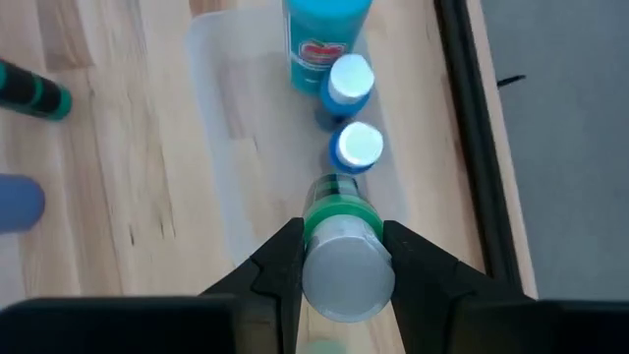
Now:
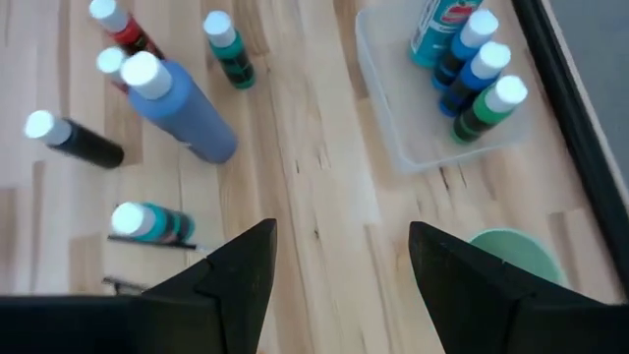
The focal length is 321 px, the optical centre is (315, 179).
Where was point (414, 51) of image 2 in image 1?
[289, 75]
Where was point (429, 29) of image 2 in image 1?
[292, 59]
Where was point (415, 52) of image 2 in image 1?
[290, 77]
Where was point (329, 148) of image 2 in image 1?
[174, 210]
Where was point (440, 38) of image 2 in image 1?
[311, 73]
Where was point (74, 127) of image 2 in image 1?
out of view
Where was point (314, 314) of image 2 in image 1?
out of view
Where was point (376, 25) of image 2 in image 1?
[248, 27]
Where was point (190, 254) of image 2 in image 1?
out of view
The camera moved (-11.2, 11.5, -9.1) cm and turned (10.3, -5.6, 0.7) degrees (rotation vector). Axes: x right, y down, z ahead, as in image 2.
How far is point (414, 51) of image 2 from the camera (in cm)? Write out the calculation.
Same point in image 1: (289, 75)
Lens distortion: small
Without the rotation = (289, 75) rotated by (-10.3, 5.6, -0.7) degrees = (320, 136)
Shift in x = 320 - 414 = -94 px
Pixels from centre = 320 - 315 = 5 px
Depth = (focal length · move right - pixels from centre · move ahead) / shift = (321 · (-11.2) - 5 · (-9.1)) / (-94) = (-3595.2 - (-45.5)) / (-94) = -3549.7 / (-94) = 37.8 cm
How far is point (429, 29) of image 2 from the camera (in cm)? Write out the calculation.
Same point in image 1: (292, 59)
Lens distortion: small
Without the rotation = (292, 59) rotated by (-10.3, 5.6, -0.7) degrees = (323, 122)
Shift in x = 323 - 429 = -106 px
Pixels from centre = 323 - 315 = 8 px
Depth = (focal length · move right - pixels from centre · move ahead) / shift = (321 · (-11.2) - 8 · (-9.1)) / (-106) = (-3595.2 - (-72.8)) / (-106) = -3522.4 / (-106) = 33.2 cm
